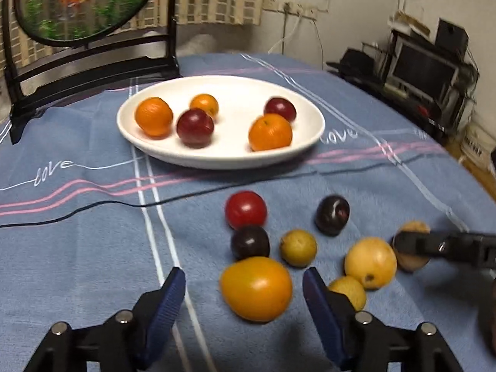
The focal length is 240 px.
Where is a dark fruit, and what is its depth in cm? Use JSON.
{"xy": [331, 213], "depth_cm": 17.4}
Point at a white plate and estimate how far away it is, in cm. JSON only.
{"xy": [242, 98], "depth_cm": 33.9}
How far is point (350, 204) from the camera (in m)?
0.209
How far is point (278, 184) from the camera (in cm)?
21.6
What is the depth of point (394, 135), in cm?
32.4
